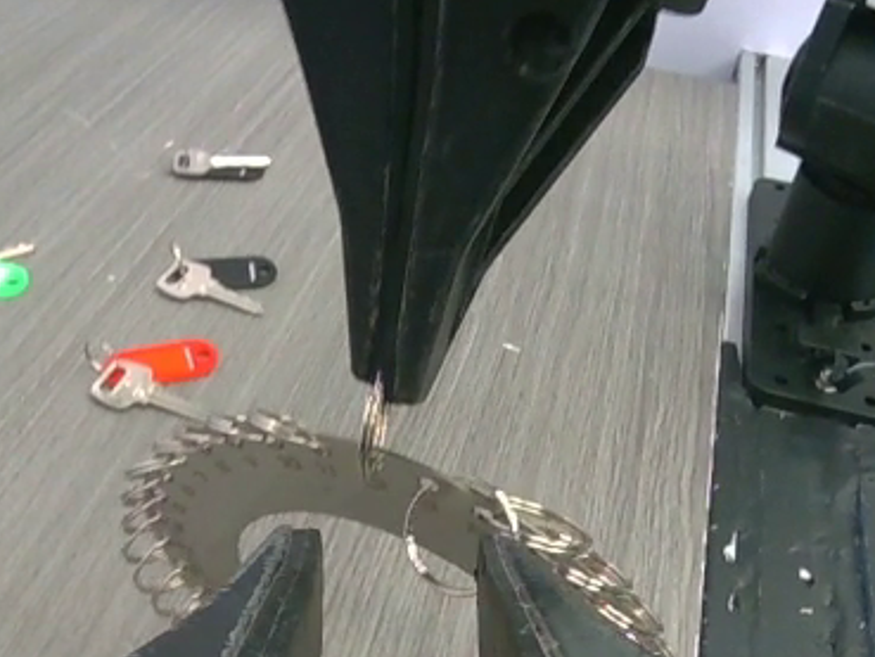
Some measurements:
Q1. Forward gap along the gripper's pointing direction between gripper tips and the black key at (240, 273)? Reply in plain English.
A1. Estimated 26.8 centimetres.

Q2. Lateral shift needed to align the end effector with the black key at (240, 273)? Reply in plain English.
A2. 8.1 centimetres left, more or less.

Q3. Are my fingertips within 10 centimetres of the red key at (183, 361)?
A3. no

